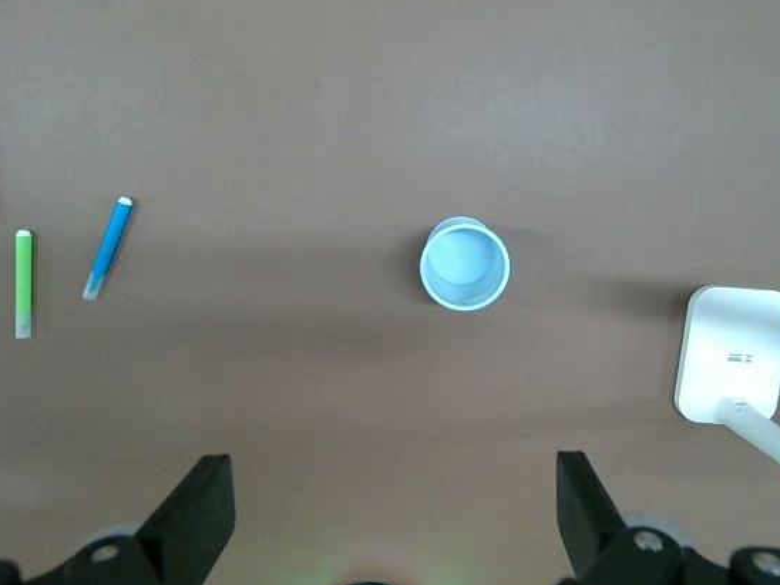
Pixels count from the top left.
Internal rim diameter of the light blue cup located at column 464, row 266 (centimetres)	8.2
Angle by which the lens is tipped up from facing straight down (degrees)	13
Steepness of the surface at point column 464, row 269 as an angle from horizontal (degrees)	2
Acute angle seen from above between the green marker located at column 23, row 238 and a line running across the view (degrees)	84
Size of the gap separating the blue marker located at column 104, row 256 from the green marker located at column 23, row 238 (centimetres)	6.1
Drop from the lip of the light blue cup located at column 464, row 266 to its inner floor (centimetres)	9.1
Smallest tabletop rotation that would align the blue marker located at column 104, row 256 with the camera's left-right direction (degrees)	63
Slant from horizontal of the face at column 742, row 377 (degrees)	2
